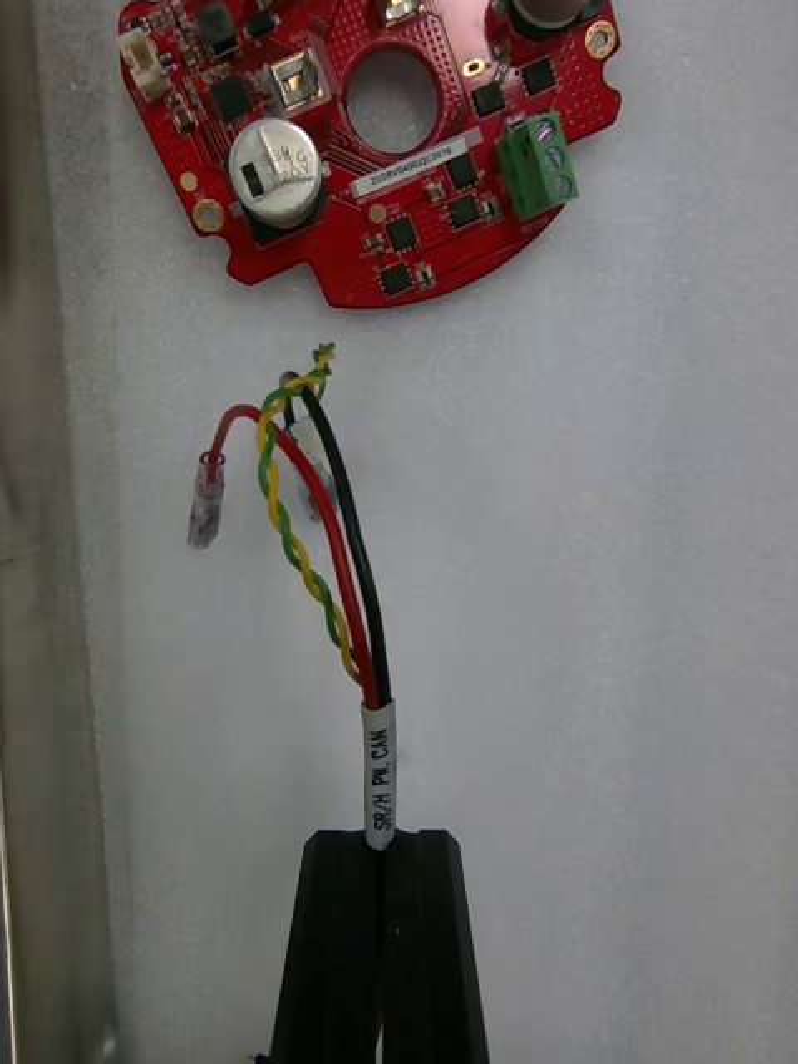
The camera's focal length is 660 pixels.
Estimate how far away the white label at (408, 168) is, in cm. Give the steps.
Physical size: about 2.4 cm
Edges: (353, 192), (467, 143)
Apparent size = sqrt((467 - 353)^2 + (192 - 143)^2) = 124 px
Depth = focal length * physical size / apparent size = 660 * 2.4 / 124 = 12.8 cm
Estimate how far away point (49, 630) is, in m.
0.139
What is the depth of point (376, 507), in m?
0.146
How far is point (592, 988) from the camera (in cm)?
17.1
